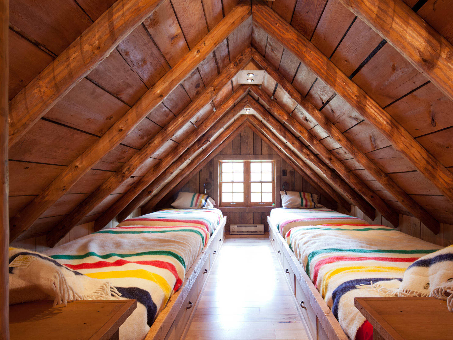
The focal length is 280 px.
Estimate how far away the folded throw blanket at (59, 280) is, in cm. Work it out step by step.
Opposite edges: (9, 293), (124, 298)
Actual size ≈ 41.0 cm
Size in pixels = √((124 − 9)² + (298 − 293)²) = 115 px
Depth = focal length × actual size / size in pixels = 280 × 41.0 / 115 = 99.8 cm
